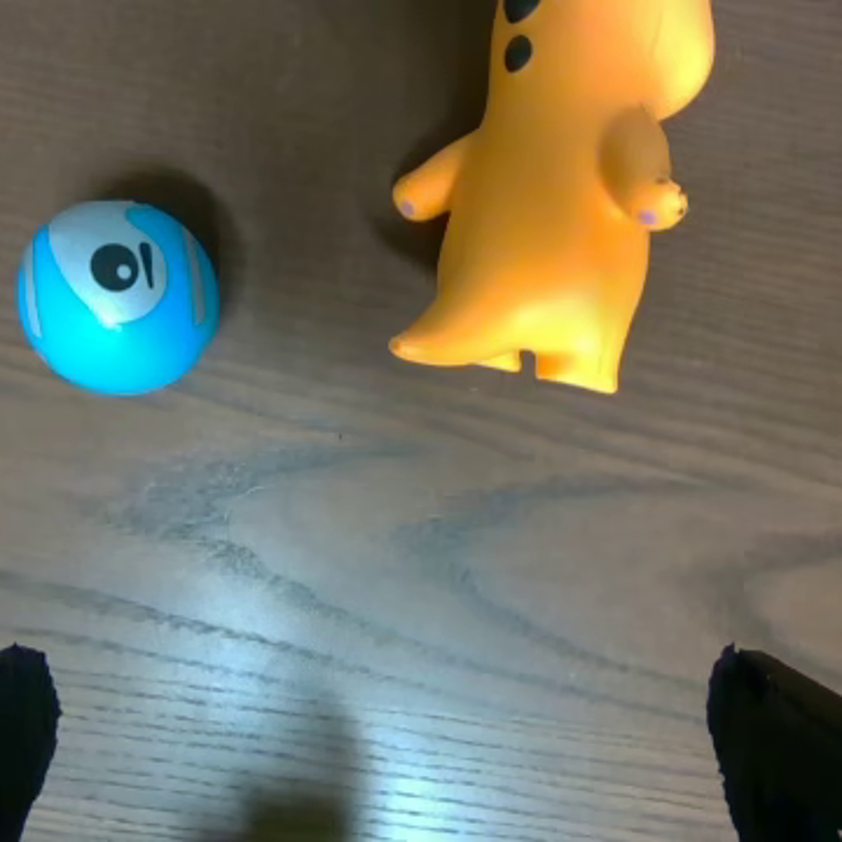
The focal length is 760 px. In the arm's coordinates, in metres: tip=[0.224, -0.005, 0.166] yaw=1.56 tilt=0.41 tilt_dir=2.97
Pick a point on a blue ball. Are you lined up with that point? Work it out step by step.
Blue ball: pixel (118, 284)
Spot straight below the gripper: (339, 489)
Offset right in the image: about -0.062 m
Offset up in the image: about 0.064 m
Image right, in the arm's axes = (cos(yaw), sin(yaw)) = (cos(1.56), sin(1.56)) = (0.011, 1.000)
Image up, in the arm's axes = (-sin(yaw), cos(yaw)) = (-1.000, 0.011)
Move = offset right * image right + offset up * image up = -0.062 * (0.011, 1.000) + 0.064 * (-1.000, 0.011) = (-0.065, -0.061) m
Goal = tip + move = (0.224, -0.005) + (-0.065, -0.061) = (0.159, -0.066) m
Length of the move = sqrt((-0.065)^2 + (-0.061)^2) = 0.089 m
Lined up (within 0.02 m)? 0.089 >= 0.02, so no
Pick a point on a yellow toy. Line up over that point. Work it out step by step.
Yellow toy: pixel (553, 185)
Spot straight below the gripper: (339, 489)
Offset right in the image: about 0.057 m
Offset up in the image: about 0.093 m
Image right, in the arm's axes = (cos(yaw), sin(yaw)) = (cos(1.56), sin(1.56)) = (0.011, 1.000)
Image up, in the arm's axes = (-sin(yaw), cos(yaw)) = (-1.000, 0.011)
Move = offset right * image right + offset up * image up = 0.057 * (0.011, 1.000) + 0.093 * (-1.000, 0.011) = (-0.092, 0.058) m
Goal = tip + move = (0.224, -0.005) + (-0.092, 0.058) = (0.132, 0.053) m
Length of the move = sqrt((-0.092)^2 + 0.058^2) = 0.109 m
Already lined up (within 0.02 m)? 0.109 >= 0.02, so no
